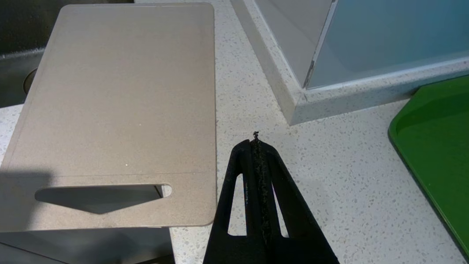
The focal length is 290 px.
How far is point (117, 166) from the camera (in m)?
0.333
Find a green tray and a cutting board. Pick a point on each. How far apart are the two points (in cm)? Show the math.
Green tray: at (448, 131), depth: about 35.5 cm
Cutting board: at (113, 142), depth: about 34.8 cm
Offset in the image plane: about 41.8 cm
Depth offset = 35.5 - 34.8 = 0.7 cm
Straight-line distance = sqrt(offset in the image plane^2 + depth offset^2) = sqrt(41.8^2 + 0.7^2) = 41.8 cm
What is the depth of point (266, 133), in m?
0.355
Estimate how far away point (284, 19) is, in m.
0.328
